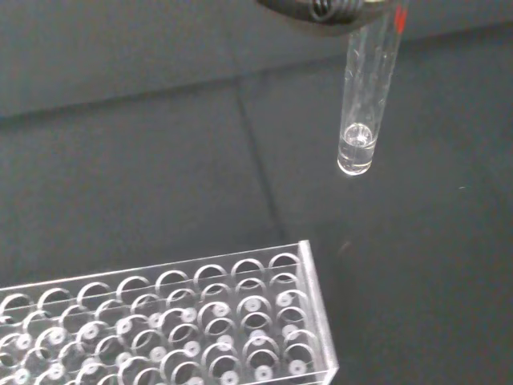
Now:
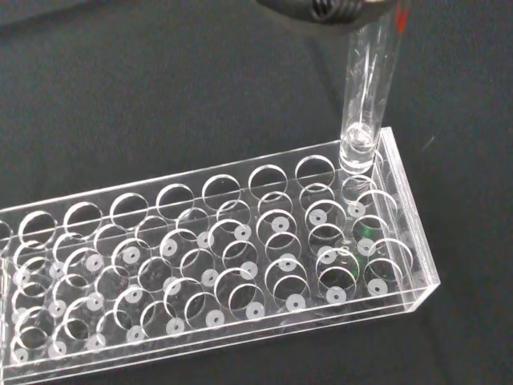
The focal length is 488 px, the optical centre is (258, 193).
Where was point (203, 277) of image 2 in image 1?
[151, 353]
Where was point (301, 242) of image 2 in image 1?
[235, 329]
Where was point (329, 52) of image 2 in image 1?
[269, 167]
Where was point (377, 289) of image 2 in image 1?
[297, 368]
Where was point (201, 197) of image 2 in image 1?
[155, 285]
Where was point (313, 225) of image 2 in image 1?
[247, 312]
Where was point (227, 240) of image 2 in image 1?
[174, 322]
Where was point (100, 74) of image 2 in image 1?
[77, 170]
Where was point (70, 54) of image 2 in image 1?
[51, 151]
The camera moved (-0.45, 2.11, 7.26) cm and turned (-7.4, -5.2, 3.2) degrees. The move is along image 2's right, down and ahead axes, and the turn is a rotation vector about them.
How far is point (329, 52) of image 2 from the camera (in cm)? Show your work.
Same point in image 1: (269, 167)
Lens distortion: small
Without the rotation = (269, 167) rotated by (7.4, 5.2, -3.2) degrees = (311, 101)
Parallax in y = 101 - 52 = 49 px
Pixels from centre = 101 - 193 = -92 px
Depth = (focal length · move down - pixels from centre · move ahead) / parallax = (488 · 2.11 - (-92) · 7.26) / 49 = (1029.68 - (-667.92)) / 49 = 1697.6 / 49 = 34.6 cm
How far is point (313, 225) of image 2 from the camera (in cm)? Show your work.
Same point in image 1: (247, 312)
Lens distortion: small
Without the rotation = (247, 312) rotated by (7.4, 5.2, -3.2) degrees = (296, 246)
Parallax in y = 246 - 225 = 21 px
Pixels from centre = 246 - 193 = 53 px
Depth = (focal length · move down - pixels from centre · move ahead) / parallax = (488 · 2.11 - 53 · 7.26) / 21 = (1029.68 - 384.78) / 21 = 644.9 / 21 = 30.7 cm
